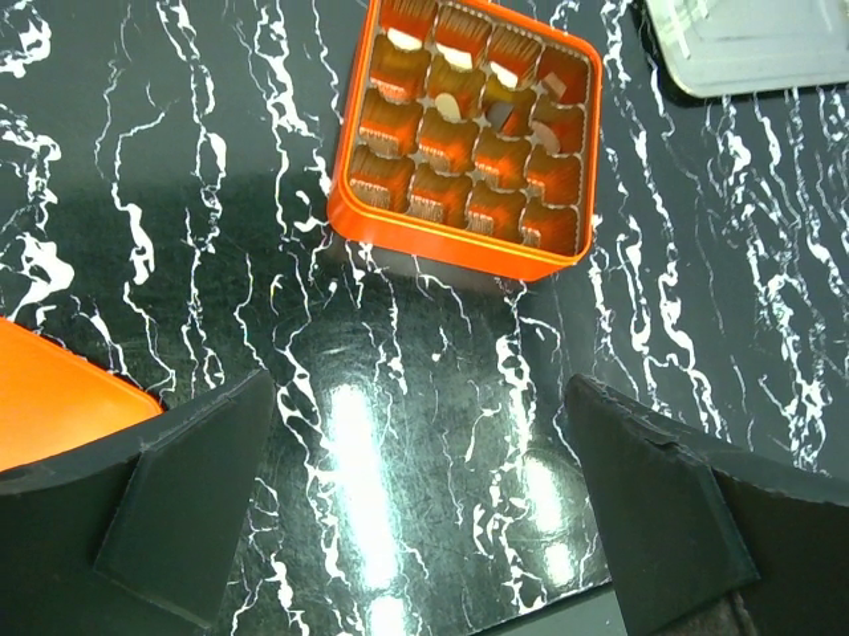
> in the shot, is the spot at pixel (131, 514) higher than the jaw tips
No.
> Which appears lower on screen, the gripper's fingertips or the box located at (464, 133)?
In the picture, the gripper's fingertips appear lower than the box located at (464, 133).
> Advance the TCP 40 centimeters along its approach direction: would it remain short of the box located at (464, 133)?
No
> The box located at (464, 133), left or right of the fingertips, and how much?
Roughly 3 centimeters right for the box located at (464, 133).
